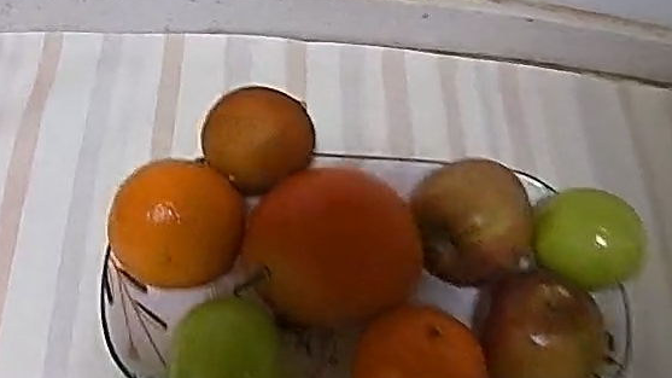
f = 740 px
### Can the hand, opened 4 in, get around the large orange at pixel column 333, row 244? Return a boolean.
True

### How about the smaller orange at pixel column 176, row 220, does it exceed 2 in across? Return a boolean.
True

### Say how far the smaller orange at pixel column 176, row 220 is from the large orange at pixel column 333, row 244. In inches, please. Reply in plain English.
They're about 2.8 in apart.

